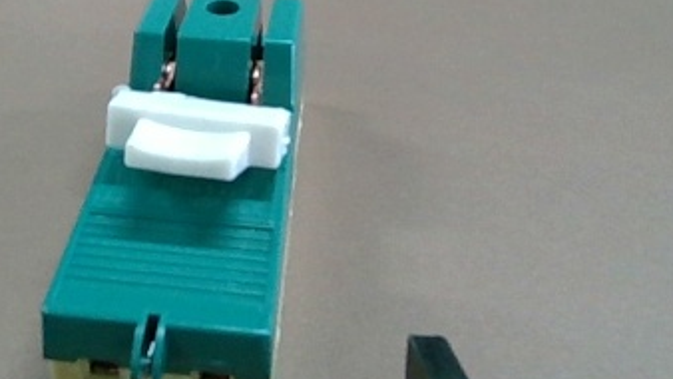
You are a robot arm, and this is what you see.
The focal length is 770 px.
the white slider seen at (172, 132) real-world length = 3.9 centimetres.
